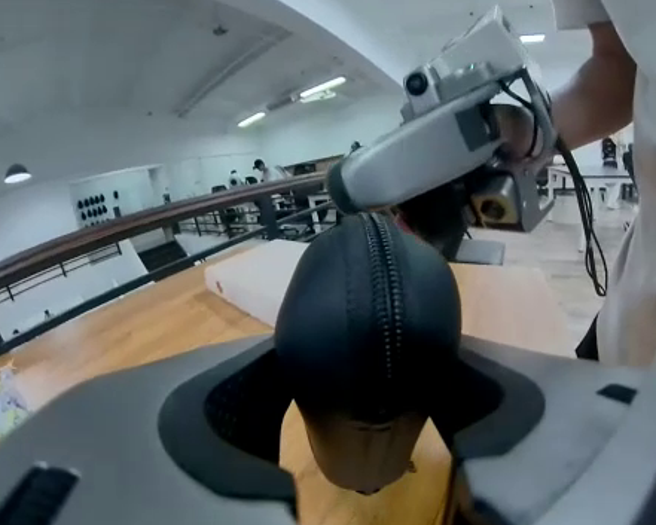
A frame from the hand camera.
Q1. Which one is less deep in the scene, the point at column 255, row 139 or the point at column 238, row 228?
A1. The point at column 238, row 228.

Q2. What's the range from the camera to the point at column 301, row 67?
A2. 3.32m.

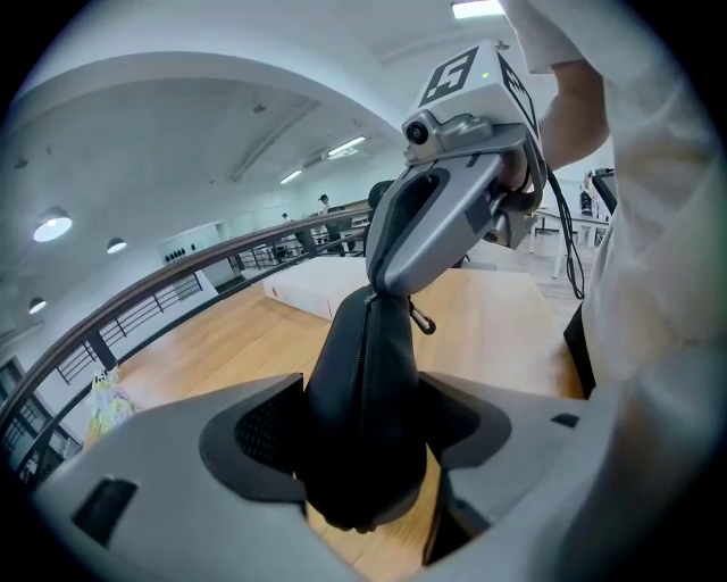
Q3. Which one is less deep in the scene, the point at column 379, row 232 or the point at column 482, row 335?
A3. The point at column 379, row 232.

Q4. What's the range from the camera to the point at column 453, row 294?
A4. 0.35m.

